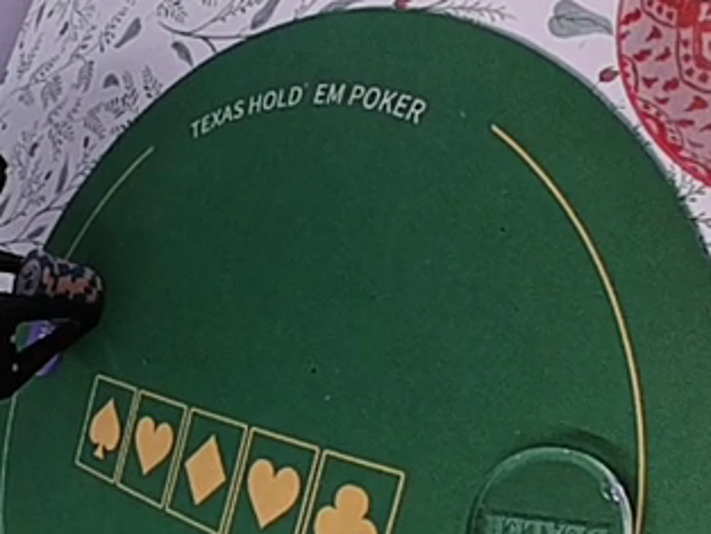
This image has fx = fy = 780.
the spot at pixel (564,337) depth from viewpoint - 27 centimetres
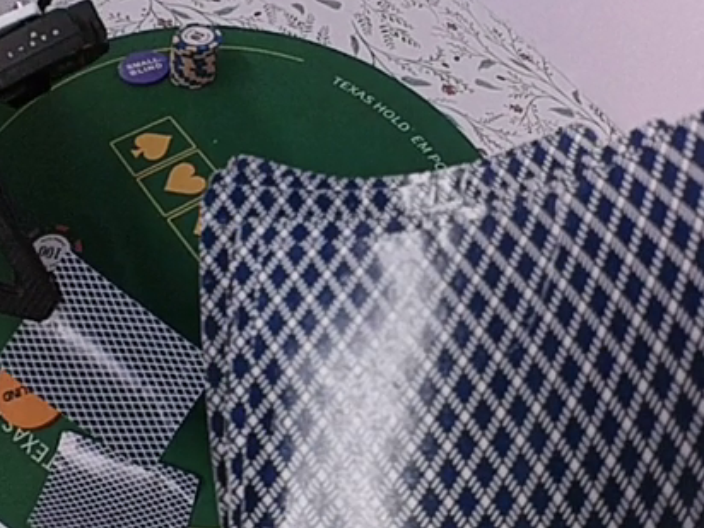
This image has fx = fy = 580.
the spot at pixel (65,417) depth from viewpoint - 30 centimetres
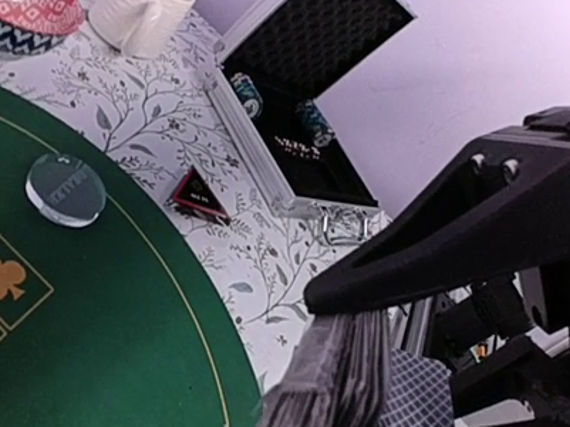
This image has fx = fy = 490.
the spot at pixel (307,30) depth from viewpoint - 59 centimetres
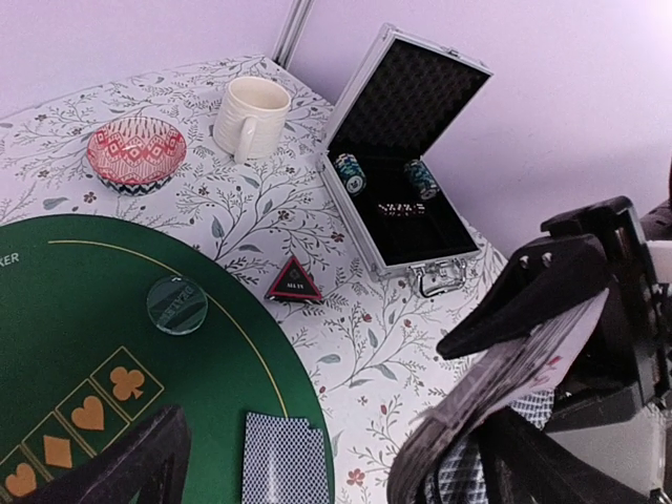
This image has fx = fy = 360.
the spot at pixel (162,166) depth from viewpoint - 40 centimetres
